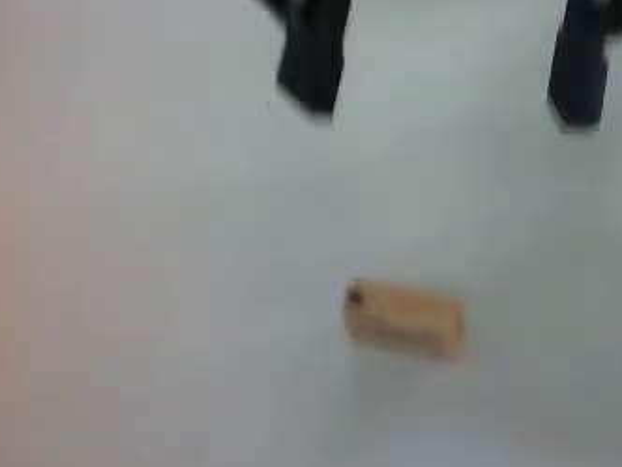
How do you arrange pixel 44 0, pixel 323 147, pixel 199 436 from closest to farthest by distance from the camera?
pixel 199 436 → pixel 323 147 → pixel 44 0

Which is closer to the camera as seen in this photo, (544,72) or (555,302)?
(555,302)

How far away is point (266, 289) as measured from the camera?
0.374m

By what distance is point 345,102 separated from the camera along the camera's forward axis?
1.361 feet

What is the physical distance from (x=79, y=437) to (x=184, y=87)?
0.143 metres

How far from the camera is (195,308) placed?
374 millimetres

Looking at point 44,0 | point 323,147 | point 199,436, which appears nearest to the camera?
point 199,436

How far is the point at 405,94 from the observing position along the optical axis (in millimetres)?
412

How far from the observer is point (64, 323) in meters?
0.382

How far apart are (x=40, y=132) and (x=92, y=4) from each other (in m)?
0.067

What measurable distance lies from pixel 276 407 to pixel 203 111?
0.419 feet

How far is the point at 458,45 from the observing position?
1.378 feet

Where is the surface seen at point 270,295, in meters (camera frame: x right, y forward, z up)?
(-0.013, 0.372, -0.020)

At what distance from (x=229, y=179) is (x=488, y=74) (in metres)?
0.101

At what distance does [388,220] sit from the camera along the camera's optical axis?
0.381 metres

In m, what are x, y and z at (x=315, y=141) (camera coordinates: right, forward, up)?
(0.002, 0.407, 0.033)

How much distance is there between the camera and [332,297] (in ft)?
1.206

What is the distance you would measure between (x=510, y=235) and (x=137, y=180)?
13.5 cm

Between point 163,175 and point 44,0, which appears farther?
point 44,0

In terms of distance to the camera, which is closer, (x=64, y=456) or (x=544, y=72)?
(x=64, y=456)

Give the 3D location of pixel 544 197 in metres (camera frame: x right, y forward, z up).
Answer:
(0.077, 0.374, 0.012)

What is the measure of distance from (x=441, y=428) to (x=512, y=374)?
0.089 feet

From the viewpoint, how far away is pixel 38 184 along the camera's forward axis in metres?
0.420
